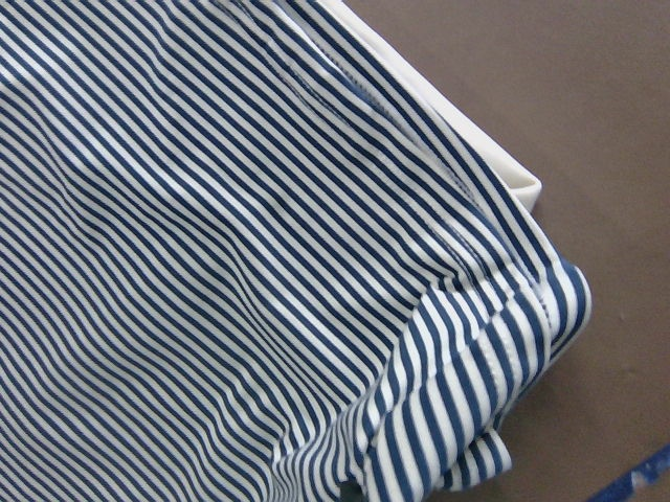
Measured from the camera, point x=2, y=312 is 10.5 inches away.
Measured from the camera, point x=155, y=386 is 10.0 inches away.
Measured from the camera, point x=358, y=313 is 8.9 inches away.
